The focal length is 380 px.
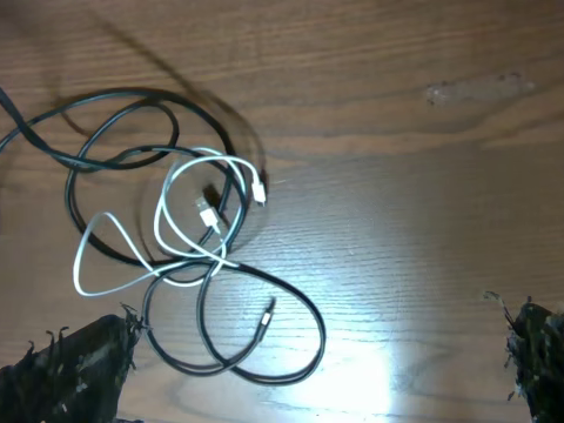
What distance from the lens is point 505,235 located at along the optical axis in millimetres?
300

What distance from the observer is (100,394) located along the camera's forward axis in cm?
8.8

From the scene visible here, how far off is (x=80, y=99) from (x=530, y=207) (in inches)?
15.42

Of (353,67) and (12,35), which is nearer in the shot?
(353,67)

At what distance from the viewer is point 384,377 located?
348 mm

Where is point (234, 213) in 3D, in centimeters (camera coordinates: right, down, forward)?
(-4.1, 0.2, 34.2)

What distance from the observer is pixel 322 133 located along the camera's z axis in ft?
1.02

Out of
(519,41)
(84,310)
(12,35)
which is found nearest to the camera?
(519,41)

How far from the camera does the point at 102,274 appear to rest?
1.250ft

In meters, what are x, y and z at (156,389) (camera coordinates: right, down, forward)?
(-0.127, 0.182, 0.398)

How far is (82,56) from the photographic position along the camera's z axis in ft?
1.11

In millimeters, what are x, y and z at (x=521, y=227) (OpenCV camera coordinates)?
(195, 13, 296)

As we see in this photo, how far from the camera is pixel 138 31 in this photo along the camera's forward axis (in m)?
0.32

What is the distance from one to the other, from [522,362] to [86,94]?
37.2 centimetres

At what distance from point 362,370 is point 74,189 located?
31.6 cm

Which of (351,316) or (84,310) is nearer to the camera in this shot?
(351,316)

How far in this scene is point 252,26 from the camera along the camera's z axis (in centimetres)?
30.5

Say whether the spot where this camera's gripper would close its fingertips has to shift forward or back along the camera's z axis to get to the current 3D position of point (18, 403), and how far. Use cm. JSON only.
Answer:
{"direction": "back", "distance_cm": 3.0}

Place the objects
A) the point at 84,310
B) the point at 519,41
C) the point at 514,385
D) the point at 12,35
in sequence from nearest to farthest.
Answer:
the point at 519,41
the point at 514,385
the point at 12,35
the point at 84,310

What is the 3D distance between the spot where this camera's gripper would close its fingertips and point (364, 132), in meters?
0.24

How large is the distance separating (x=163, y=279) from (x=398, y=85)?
271 millimetres

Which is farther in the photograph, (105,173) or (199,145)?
(105,173)

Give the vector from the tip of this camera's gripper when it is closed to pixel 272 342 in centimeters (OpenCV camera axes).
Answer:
(-1.6, 8.9, 26.7)

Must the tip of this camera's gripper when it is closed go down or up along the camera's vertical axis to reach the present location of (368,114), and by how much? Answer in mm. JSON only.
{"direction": "up", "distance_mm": 112}

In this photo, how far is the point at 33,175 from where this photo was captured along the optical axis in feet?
1.22

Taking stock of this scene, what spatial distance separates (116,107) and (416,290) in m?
0.31

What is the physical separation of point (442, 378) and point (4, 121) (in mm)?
465
